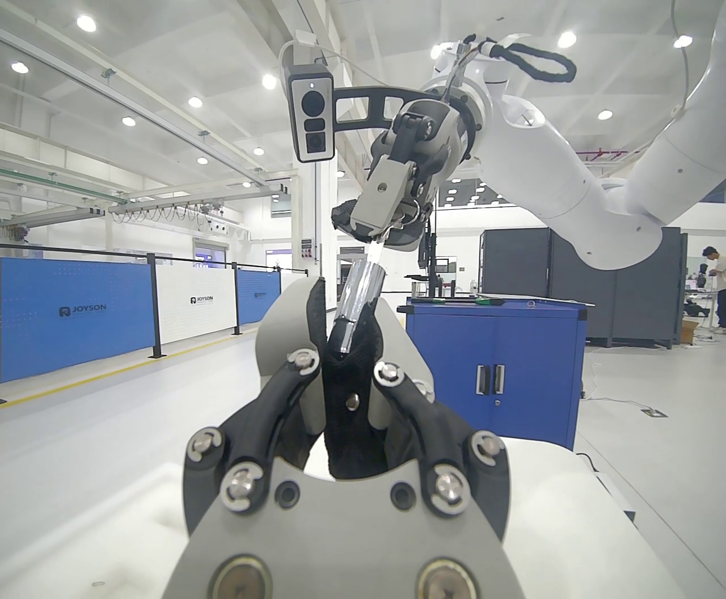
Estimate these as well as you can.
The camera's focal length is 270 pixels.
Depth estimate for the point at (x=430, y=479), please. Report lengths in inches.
2.4 in
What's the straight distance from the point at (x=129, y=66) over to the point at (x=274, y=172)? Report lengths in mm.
2901 mm
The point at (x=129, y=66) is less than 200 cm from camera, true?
No
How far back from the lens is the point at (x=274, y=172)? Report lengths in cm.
597.9 cm
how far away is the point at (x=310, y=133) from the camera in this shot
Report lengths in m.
0.226 m
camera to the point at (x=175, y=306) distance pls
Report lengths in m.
3.263 m
